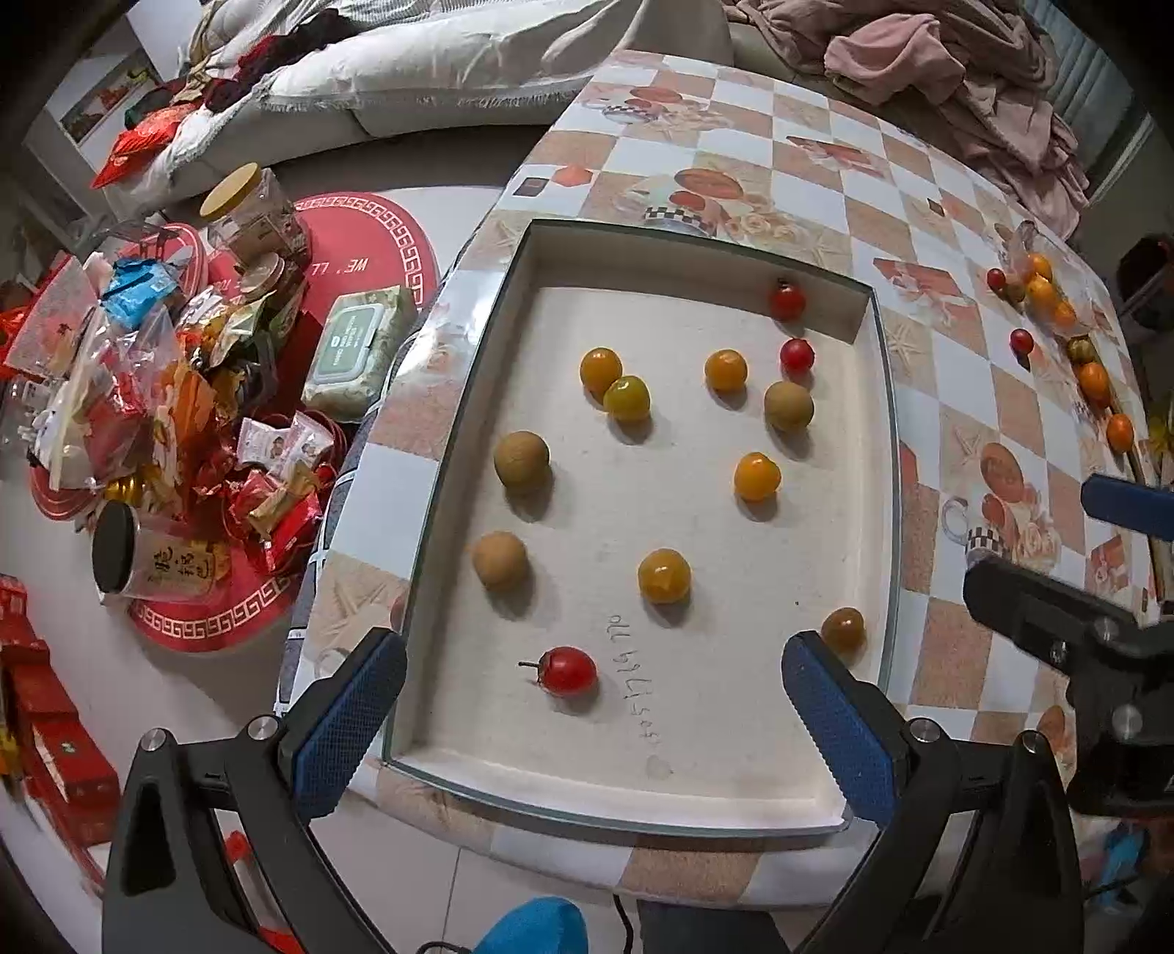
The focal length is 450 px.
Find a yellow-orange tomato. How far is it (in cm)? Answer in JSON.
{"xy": [756, 475], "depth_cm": 19.6}
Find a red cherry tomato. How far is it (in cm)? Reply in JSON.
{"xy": [797, 356], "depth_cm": 21.5}
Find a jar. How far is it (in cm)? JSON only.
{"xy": [271, 223], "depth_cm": 42.4}
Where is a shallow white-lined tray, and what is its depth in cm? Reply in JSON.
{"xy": [690, 737], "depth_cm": 18.3}
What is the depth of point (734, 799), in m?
0.174
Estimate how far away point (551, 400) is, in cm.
22.7
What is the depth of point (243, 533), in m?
0.375
